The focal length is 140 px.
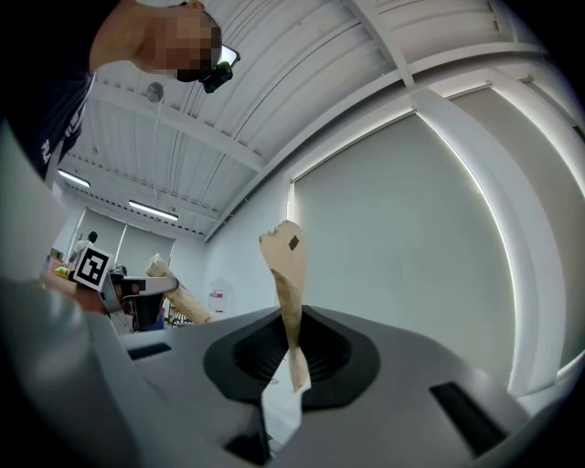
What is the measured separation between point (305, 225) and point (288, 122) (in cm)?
127.2

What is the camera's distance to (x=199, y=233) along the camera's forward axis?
432.9cm

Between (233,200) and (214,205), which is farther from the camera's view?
(214,205)

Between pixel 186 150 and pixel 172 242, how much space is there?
3.721 metres

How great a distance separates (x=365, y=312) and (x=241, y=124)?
225.8cm

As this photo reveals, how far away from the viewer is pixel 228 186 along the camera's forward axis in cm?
238.1

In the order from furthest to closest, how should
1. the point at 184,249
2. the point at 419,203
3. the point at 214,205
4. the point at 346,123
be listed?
the point at 184,249 → the point at 214,205 → the point at 346,123 → the point at 419,203

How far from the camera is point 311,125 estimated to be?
125.9 cm

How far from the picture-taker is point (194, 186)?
231.0 centimetres

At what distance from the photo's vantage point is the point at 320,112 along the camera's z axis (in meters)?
1.274

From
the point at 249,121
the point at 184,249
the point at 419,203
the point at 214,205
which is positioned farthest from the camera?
the point at 184,249

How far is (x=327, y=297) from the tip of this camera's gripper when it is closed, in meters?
1.018

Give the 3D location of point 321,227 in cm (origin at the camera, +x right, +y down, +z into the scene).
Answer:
(24.0, -7.6, 126.7)

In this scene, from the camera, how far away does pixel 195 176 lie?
2.082 metres

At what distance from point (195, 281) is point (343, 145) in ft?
16.631

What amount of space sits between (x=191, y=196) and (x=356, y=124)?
326.4 centimetres

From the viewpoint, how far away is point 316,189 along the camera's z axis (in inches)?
57.49

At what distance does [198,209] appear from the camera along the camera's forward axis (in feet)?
9.393

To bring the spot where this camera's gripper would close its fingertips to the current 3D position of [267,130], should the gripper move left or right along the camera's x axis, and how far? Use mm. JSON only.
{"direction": "left", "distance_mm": 348}

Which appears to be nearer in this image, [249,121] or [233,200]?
[249,121]

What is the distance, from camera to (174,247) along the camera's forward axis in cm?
371.3

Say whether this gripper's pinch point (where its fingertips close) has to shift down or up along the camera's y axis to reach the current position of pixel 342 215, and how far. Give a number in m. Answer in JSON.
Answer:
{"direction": "up", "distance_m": 0.225}

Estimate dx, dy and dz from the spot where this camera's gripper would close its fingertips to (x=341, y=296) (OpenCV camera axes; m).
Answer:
(0.338, 0.389, 0.815)

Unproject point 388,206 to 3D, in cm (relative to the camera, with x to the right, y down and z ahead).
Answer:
(67.0, -21.2, 88.2)

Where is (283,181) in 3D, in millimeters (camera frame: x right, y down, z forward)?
(-151, -704, 1729)

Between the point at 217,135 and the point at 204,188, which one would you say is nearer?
the point at 217,135

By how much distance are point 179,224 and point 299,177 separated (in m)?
4.342
